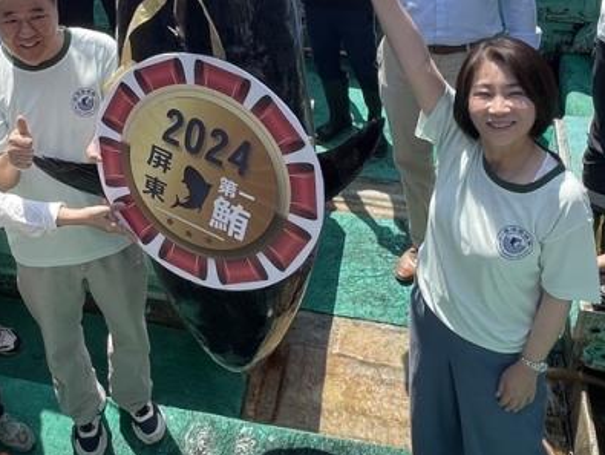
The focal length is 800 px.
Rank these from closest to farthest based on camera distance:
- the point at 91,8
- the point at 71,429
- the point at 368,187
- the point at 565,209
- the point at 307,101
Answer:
the point at 565,209
the point at 307,101
the point at 71,429
the point at 91,8
the point at 368,187

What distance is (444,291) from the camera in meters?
2.48

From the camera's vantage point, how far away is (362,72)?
188 inches

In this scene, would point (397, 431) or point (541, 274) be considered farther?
point (397, 431)

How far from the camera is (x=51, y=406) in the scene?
3.54 m

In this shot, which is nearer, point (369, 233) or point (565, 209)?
point (565, 209)

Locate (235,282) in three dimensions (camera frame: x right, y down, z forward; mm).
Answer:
(-202, 152, 2348)

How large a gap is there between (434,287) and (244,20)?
985 millimetres

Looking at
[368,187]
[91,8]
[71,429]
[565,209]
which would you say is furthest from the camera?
[368,187]

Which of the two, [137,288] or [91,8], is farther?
[91,8]

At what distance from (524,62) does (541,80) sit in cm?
6

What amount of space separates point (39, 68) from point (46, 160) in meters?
0.30

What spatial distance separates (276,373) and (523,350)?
168 cm

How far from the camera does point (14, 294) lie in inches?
169

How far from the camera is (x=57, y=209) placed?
8.05 ft

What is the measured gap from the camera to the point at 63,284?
9.19 ft

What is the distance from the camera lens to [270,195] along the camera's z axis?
2.18 metres

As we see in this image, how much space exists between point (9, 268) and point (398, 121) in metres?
2.13

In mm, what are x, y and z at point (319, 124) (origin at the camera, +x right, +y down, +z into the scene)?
(99, -688, 5308)

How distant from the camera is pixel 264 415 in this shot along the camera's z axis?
3732mm

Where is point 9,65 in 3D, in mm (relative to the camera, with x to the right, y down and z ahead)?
(-957, -527, 2473)

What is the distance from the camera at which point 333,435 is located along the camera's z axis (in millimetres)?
3543

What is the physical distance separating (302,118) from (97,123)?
0.64 meters
